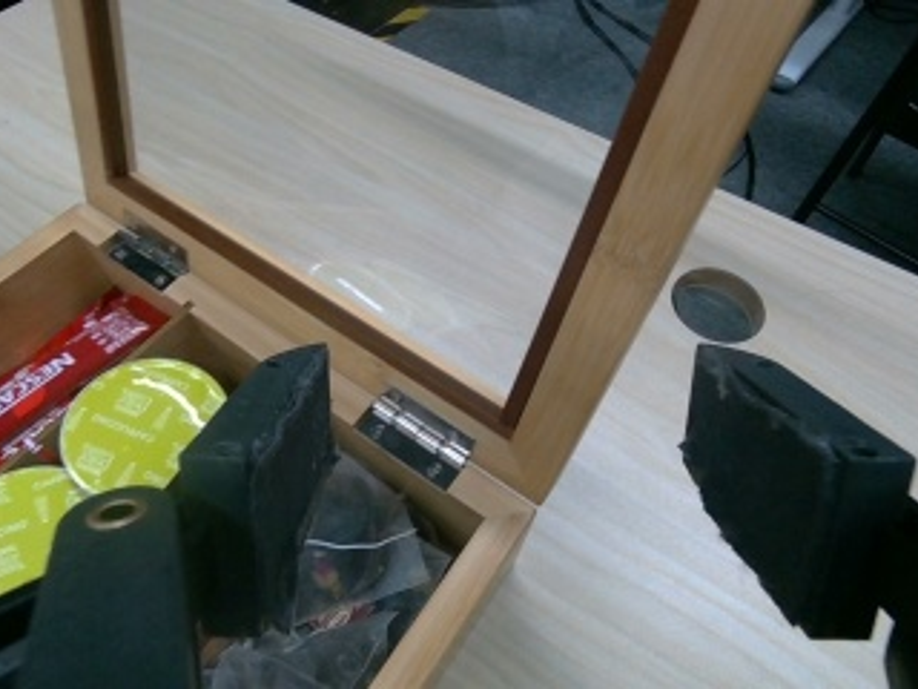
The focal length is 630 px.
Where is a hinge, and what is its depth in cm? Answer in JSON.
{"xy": [403, 426], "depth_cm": 21.3}
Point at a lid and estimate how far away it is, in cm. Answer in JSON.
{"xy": [423, 208], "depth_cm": 18.9}
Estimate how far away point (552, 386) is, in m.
0.176
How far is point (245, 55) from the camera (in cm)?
20.1
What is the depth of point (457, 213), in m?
0.185
